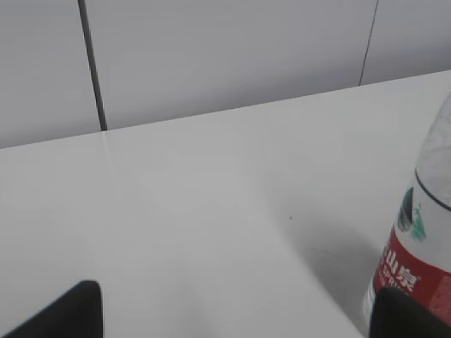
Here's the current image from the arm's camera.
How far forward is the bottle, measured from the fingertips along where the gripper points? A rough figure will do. Approx. 9 centimeters.
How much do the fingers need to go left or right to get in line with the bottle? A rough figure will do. Approximately 10 centimeters right.
